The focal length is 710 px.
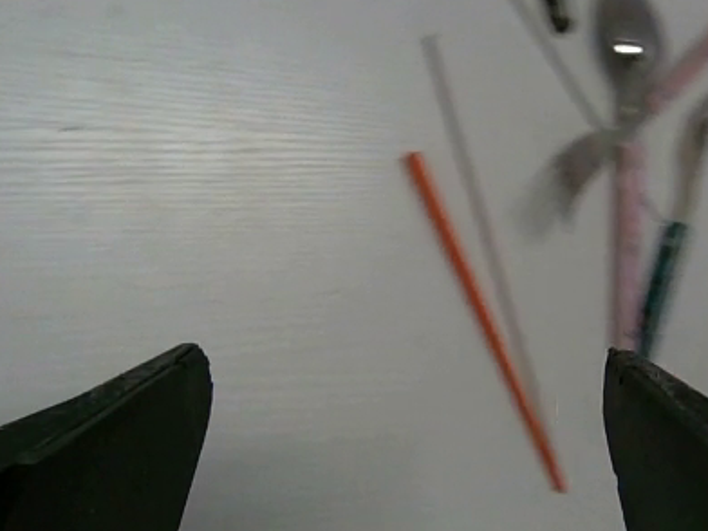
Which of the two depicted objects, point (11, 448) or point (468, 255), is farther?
point (468, 255)

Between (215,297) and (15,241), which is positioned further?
(215,297)

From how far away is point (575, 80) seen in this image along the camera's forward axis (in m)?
0.368

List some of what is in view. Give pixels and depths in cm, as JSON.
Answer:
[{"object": "red chopstick", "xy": [479, 313], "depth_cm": 34.3}, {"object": "pink chopstick", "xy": [701, 56], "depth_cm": 39.6}, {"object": "silver spoon", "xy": [627, 24], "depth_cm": 37.3}]

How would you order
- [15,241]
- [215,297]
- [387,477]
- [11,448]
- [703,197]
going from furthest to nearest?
[703,197] → [387,477] → [215,297] → [15,241] → [11,448]

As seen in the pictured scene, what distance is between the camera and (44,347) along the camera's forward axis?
0.284 meters

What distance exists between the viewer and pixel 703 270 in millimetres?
393

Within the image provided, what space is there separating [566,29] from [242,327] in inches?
8.81

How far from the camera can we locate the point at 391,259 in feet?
1.087

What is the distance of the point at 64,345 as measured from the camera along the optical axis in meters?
0.286

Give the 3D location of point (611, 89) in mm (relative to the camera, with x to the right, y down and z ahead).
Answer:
(140, -96, 376)

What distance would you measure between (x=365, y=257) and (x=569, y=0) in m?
0.180

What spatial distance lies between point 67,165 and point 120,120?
1.07 inches

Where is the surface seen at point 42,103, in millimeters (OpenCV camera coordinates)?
(-119, -62, 288)

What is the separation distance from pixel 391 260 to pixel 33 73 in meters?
0.164

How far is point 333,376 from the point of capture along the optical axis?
0.320m

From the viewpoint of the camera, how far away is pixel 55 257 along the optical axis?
28.7 centimetres

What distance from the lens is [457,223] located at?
0.343 m
